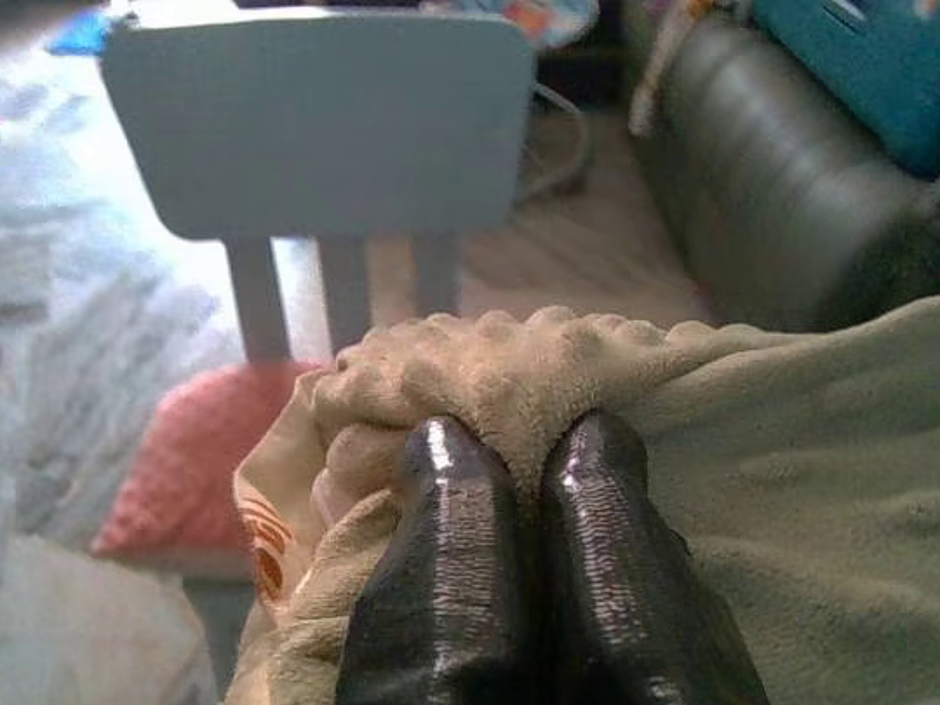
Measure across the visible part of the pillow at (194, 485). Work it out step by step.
Physical size: about 18.2 cm
Edge pixels: (169, 570), (230, 366)
Apparent size = sqrt((230 - 169)^2 + (570 - 366)^2) = 213 px
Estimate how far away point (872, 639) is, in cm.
8.8
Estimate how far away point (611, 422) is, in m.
0.094
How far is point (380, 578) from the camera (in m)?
0.067
